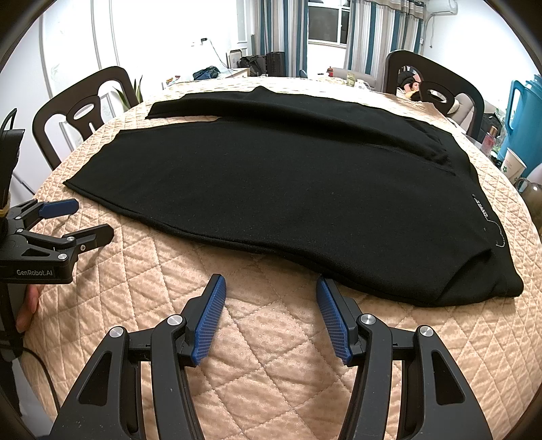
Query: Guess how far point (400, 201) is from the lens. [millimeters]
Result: roughly 153 millimeters
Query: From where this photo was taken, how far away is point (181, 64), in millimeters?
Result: roughly 1578 millimeters
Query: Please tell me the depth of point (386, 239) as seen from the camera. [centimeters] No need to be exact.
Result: roughly 13 centimeters
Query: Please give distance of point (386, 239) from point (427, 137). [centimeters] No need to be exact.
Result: roughly 26 centimeters
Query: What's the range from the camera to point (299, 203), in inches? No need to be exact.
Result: roughly 6 inches
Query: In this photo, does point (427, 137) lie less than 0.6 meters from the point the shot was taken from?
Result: yes
